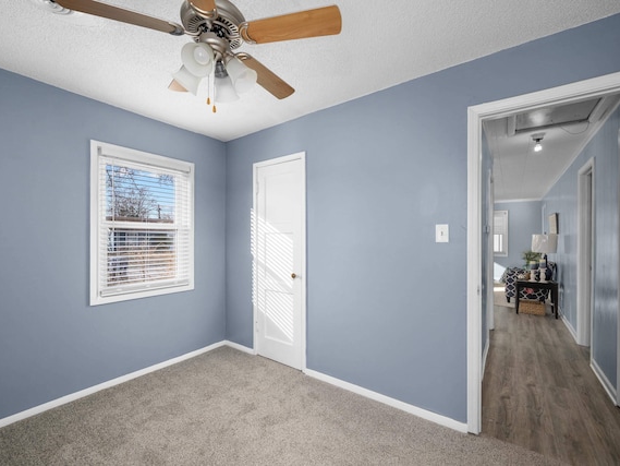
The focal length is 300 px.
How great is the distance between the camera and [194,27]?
49.8 inches

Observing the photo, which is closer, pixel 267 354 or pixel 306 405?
pixel 306 405

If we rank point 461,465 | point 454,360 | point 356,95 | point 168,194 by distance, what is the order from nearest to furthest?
point 461,465 < point 454,360 < point 356,95 < point 168,194

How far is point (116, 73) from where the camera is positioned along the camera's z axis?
2240 millimetres

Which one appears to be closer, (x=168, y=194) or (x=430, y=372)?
(x=430, y=372)

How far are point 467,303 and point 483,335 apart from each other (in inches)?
60.5

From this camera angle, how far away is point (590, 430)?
211 centimetres

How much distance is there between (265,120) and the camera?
3.14 m

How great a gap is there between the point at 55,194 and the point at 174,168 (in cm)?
110

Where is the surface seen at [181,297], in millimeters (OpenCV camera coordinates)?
(-1437, 718, 3324)

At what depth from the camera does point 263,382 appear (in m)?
2.81

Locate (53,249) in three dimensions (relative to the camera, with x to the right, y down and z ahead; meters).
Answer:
(-2.10, 0.13, 2.43)

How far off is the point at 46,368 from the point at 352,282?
259 cm

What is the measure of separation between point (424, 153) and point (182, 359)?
322 centimetres

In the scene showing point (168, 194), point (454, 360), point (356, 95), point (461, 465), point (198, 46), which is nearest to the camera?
point (198, 46)

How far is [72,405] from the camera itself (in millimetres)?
2423

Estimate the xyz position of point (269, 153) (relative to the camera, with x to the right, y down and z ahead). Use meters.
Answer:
(-0.45, -0.89, 3.34)

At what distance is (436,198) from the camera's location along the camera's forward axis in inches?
89.2

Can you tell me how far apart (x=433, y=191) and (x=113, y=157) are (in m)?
2.87

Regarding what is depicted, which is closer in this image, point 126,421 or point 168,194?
point 126,421

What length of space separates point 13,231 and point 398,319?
9.95 ft

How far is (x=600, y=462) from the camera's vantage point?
1804 millimetres

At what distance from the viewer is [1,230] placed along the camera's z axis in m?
2.17
